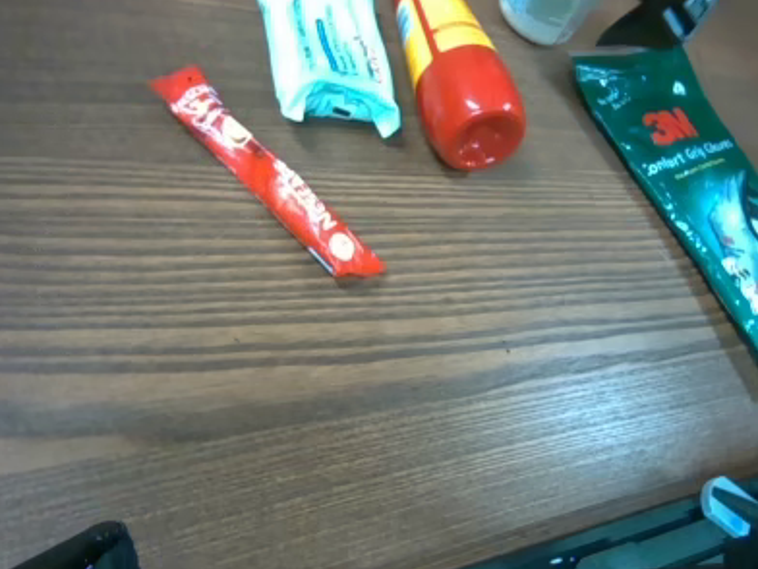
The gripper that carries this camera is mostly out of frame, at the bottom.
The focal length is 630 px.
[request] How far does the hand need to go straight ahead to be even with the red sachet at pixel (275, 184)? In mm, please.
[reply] 259
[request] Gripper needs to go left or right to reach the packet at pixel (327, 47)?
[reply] left
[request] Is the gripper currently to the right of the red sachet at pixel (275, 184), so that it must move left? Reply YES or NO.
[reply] YES
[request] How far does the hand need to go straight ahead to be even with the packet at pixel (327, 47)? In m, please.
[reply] 0.322
